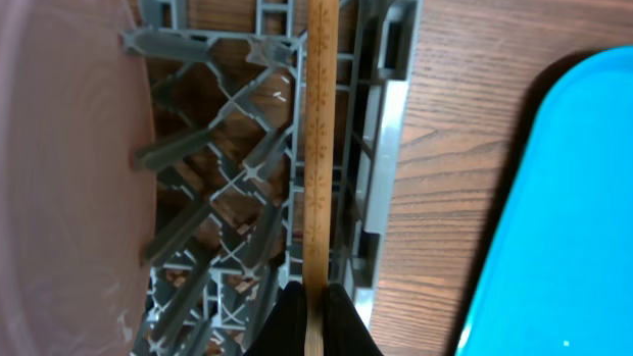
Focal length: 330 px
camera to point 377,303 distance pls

Approx. 27.9 centimetres

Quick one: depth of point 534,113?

Approx. 23.1 centimetres

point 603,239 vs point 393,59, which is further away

Point 603,239

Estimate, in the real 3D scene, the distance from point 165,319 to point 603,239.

Approx. 32.4 centimetres

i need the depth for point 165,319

Approx. 20.7 centimetres

